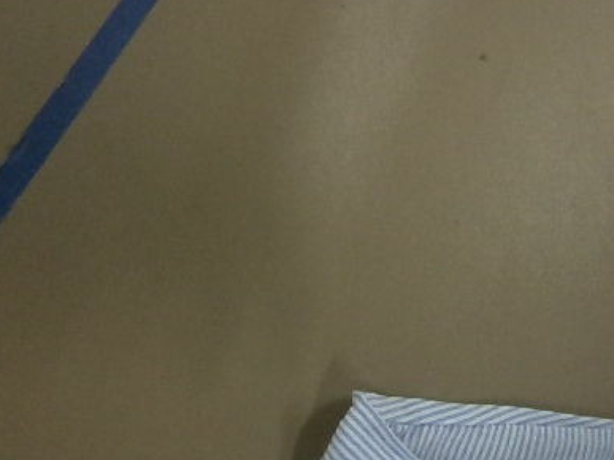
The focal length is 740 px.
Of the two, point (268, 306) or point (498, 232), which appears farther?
point (498, 232)

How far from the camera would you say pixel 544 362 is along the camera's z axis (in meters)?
0.265

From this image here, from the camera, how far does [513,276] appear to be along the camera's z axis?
10.65 inches

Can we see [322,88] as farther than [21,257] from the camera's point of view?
Yes

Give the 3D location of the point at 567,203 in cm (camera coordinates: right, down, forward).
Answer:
(10.3, -1.0, 28.5)

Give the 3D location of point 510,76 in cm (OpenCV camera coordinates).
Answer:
(8.3, -6.2, 29.3)

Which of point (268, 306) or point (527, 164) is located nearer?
point (268, 306)

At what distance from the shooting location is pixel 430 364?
254mm

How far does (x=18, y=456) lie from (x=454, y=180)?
168 millimetres

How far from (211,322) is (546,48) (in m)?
0.180

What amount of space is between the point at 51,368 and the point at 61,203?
5.0 centimetres

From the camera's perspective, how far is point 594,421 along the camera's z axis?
26.0cm

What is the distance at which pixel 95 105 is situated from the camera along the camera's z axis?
245 mm

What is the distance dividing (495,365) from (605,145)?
0.108 metres

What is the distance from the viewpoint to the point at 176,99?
253 mm

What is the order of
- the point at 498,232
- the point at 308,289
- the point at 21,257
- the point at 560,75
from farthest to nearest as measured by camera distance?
the point at 560,75 > the point at 498,232 > the point at 308,289 > the point at 21,257

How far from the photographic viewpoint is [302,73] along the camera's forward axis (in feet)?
0.879

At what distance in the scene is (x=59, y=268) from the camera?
0.230 meters

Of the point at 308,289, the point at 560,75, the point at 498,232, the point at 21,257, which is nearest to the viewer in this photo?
the point at 21,257

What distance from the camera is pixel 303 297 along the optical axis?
0.248m

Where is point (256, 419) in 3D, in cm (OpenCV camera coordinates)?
(-1.5, 5.9, 23.4)

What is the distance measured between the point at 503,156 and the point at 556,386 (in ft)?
0.291
